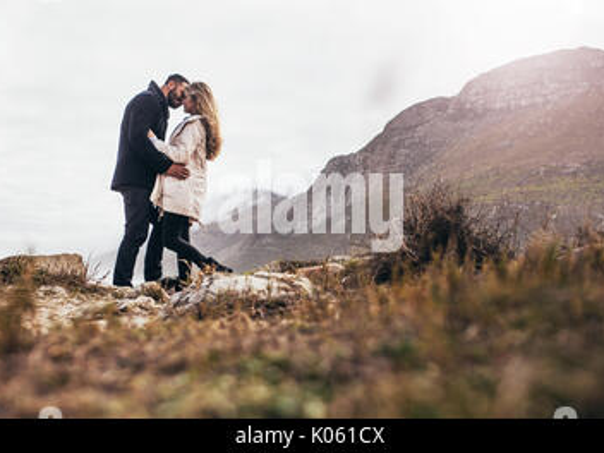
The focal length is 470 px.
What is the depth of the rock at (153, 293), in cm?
556.2
